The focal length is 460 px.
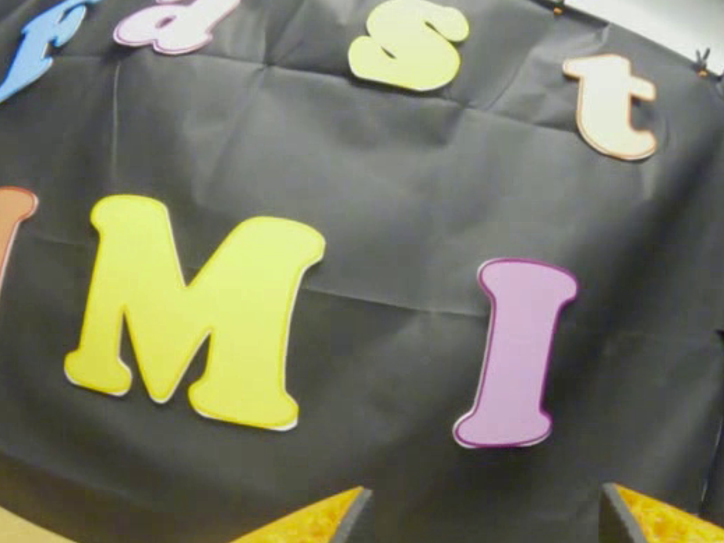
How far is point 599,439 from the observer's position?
79.6cm

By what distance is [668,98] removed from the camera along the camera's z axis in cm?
110.2

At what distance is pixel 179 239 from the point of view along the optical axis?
2.731 ft

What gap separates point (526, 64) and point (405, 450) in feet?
3.82

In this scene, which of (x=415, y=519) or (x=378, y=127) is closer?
(x=415, y=519)

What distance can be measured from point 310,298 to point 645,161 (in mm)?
949

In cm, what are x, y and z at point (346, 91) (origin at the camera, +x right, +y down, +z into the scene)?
(-6.0, -47.0, 97.6)

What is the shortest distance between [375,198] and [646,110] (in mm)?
909

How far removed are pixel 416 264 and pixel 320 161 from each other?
31.4cm

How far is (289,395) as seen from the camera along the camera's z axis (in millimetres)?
770

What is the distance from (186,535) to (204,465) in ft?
0.58

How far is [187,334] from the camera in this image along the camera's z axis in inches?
30.77

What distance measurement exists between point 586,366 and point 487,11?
1.21m

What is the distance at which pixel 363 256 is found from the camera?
84.8cm

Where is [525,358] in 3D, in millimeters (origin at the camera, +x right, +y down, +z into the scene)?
(307, 187, 800)

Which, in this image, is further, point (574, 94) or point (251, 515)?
point (574, 94)

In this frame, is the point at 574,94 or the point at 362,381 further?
the point at 574,94

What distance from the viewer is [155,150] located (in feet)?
2.74

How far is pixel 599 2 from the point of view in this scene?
53.79 inches

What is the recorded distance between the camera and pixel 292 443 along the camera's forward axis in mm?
742

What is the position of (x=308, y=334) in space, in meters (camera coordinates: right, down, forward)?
(-0.099, 0.125, 0.807)
